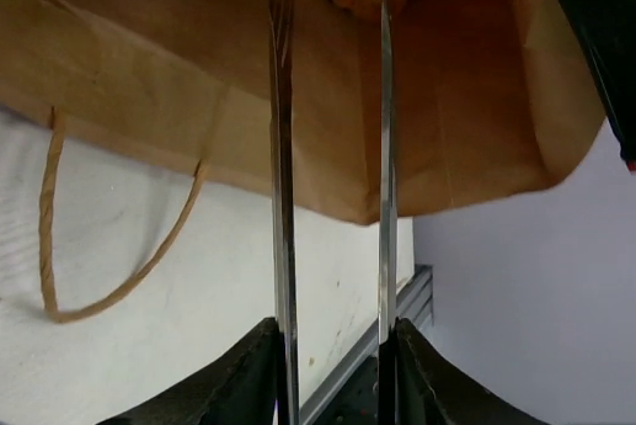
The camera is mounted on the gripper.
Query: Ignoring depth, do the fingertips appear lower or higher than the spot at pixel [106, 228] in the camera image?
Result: lower
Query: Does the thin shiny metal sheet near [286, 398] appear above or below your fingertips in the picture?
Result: below
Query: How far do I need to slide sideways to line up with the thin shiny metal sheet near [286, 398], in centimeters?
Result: left 1.4 cm
